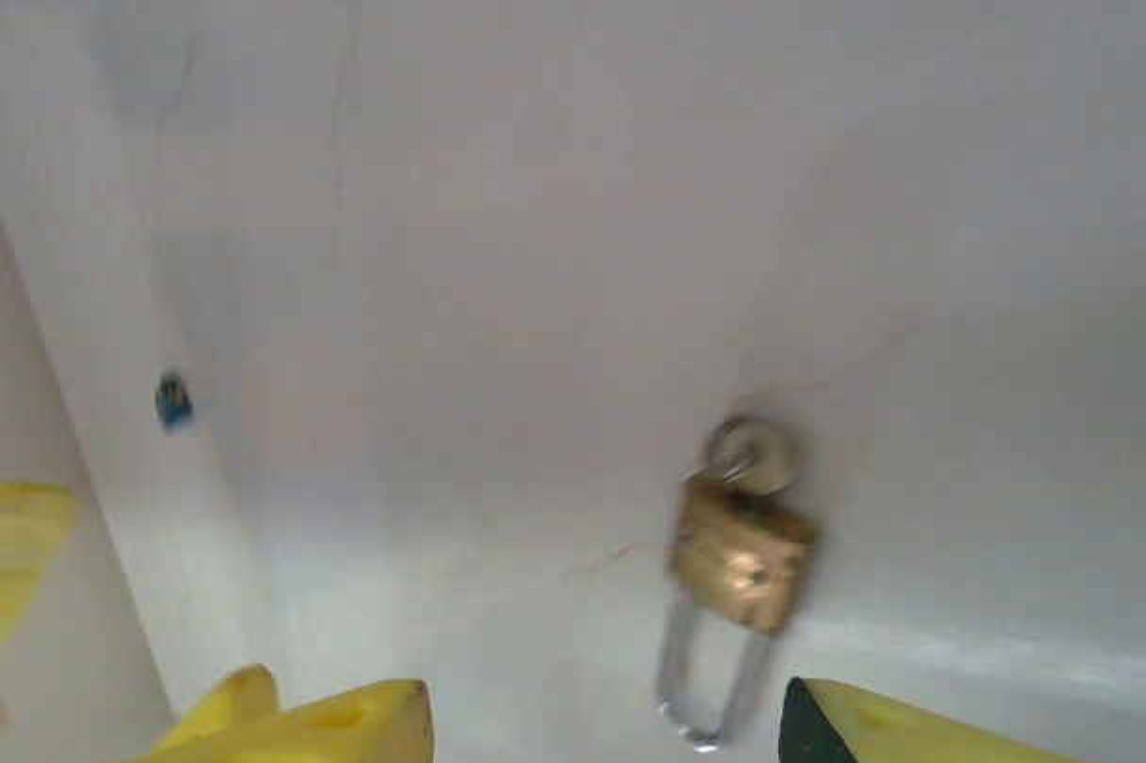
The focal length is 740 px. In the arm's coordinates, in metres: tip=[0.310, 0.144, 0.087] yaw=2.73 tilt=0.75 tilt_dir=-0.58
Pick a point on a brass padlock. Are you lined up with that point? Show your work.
Brass padlock: at (743, 547)
Spot straight below the gripper: (869, 523)
Gap right in the image ≈ -0.022 m
Gap up in the image ≈ -0.010 m
Image right, in the arm's axes = (cos(yaw), sin(yaw)) = (cos(2.73), sin(2.73)) = (-0.916, 0.400)
Image up, in the arm's axes = (-sin(yaw), cos(yaw)) = (-0.400, -0.916)
Move = gap right × image right + gap up × image up = -0.022 × (-0.916, 0.400) + (-0.010) × (-0.400, -0.916) = (0.024, 0.000) m
Goal = tip + move = (0.310, 0.144) + (0.024, 0.000) = (0.334, 0.144) m
Distance to move = √(0.024² + 0.000²) = 0.024 m
Lined up (within 0.02 m)? 0.024 ≥ 0.02, so no
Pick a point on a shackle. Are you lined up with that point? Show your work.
Shackle: at (702, 681)
Spot straight below the gripper: (869, 523)
Gap right in the image ≈ -0.037 m
Gap up in the image ≈ -0.058 m
Image right, in the arm's axes = (cos(yaw), sin(yaw)) = (cos(2.73), sin(2.73)) = (-0.916, 0.400)
Image up, in the arm's axes = (-sin(yaw), cos(yaw)) = (-0.400, -0.916)
Move = gap right × image right + gap up × image up = -0.037 × (-0.916, 0.400) + (-0.058) × (-0.400, -0.916) = (0.057, 0.038) m
Goal = tip + move = (0.310, 0.144) + (0.057, 0.038) = (0.367, 0.182) m
Distance to move = √(0.057² + 0.038²) = 0.069 m
Lined up (within 0.02 m)? 0.069 ≥ 0.02, so no
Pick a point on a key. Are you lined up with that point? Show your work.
Key: at (751, 453)
Spot straight below the gripper: (869, 523)
Gap right in the image ≈ -0.026 m
Gap up in the image ≈ 0.008 m
Image right, in the arm's axes = (cos(yaw), sin(yaw)) = (cos(2.73), sin(2.73)) = (-0.916, 0.400)
Image up, in the arm's axes = (-sin(yaw), cos(yaw)) = (-0.400, -0.916)
Move = gap right × image right + gap up × image up = -0.026 × (-0.916, 0.400) + 0.008 × (-0.400, -0.916) = (0.021, -0.018) m
Goal = tip + move = (0.310, 0.144) + (0.021, -0.018) = (0.331, 0.126) m
Distance to move = √(0.021² + (-0.018)²) = 0.028 m
Lined up (within 0.02 m)? 0.028 ≥ 0.02, so no
